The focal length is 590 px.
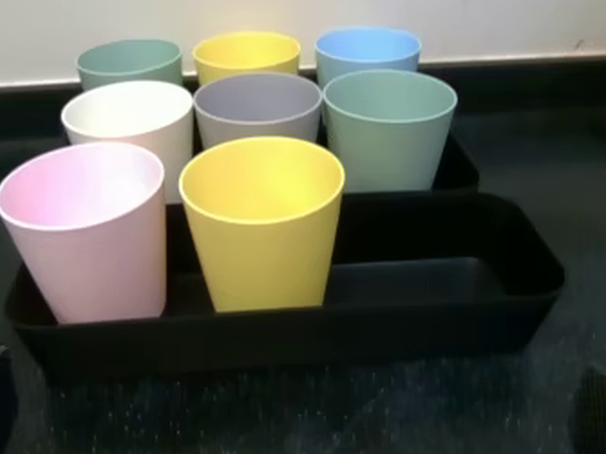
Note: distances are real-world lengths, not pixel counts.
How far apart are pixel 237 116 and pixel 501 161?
0.210m

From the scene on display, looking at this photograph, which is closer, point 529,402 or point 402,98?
point 529,402

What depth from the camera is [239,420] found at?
265 millimetres

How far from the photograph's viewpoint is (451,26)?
481 mm

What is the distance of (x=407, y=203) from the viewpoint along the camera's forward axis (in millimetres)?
330

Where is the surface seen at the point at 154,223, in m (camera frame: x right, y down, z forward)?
(-0.069, -0.002, 0.267)

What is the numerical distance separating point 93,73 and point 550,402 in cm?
33.0

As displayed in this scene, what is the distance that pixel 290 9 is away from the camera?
462mm

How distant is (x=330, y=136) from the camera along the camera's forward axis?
0.349 meters

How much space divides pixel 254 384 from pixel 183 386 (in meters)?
0.034

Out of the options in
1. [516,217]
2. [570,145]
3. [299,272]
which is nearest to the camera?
[299,272]

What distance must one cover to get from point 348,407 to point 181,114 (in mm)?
180

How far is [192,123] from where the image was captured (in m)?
0.355

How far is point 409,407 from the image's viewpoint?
0.894 ft

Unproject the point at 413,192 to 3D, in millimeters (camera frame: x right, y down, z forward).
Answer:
(61, -19, 332)

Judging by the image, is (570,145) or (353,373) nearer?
(353,373)

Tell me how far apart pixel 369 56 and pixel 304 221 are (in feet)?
0.801

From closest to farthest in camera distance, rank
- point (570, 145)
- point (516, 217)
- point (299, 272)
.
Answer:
1. point (299, 272)
2. point (516, 217)
3. point (570, 145)

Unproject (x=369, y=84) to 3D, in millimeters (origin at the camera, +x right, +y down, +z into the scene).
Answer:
(42, -90, 372)

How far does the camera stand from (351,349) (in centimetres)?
28.4

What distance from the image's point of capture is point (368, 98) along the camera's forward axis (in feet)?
1.232

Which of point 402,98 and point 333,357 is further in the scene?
point 402,98

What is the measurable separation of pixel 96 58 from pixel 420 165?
24.6 cm
